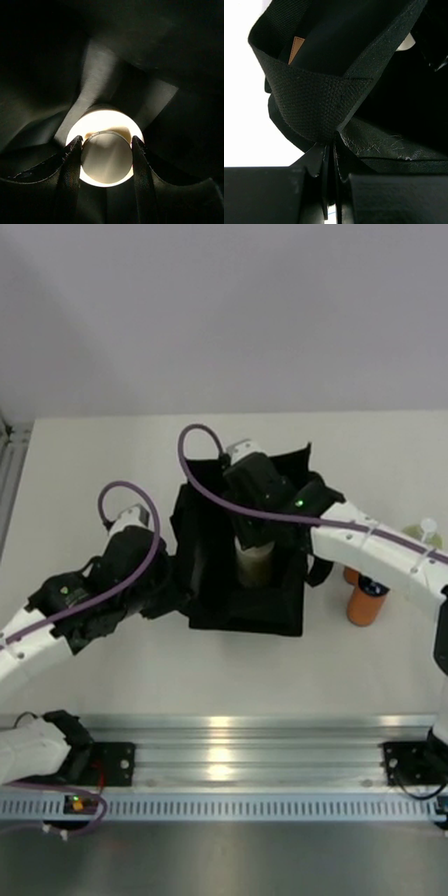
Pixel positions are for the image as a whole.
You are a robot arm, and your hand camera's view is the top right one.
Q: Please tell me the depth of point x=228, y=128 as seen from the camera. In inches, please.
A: roughly 10.2in
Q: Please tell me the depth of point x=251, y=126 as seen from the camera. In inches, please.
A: roughly 10.8in
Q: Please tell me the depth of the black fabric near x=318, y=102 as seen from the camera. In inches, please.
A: roughly 3.7in
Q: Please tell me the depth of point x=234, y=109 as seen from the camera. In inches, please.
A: roughly 10.1in
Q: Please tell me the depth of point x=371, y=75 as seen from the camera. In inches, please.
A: roughly 4.2in
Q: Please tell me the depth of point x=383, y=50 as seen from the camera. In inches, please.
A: roughly 4.2in
